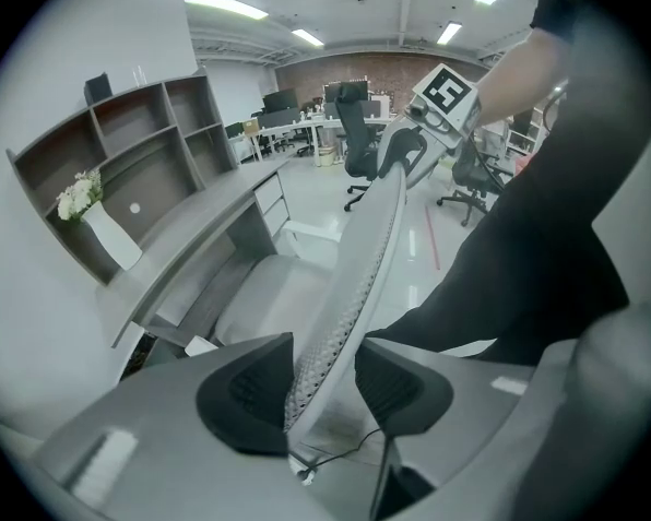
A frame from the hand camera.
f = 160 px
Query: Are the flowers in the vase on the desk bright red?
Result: No, the flowers are white.
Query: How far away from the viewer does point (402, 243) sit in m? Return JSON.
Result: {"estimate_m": 1.33}
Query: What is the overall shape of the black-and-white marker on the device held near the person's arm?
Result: The marker is square.
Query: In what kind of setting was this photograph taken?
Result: The photograph was taken in an indoor office space.
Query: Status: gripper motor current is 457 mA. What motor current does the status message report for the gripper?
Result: The reported gripper motor current is 457 mA.
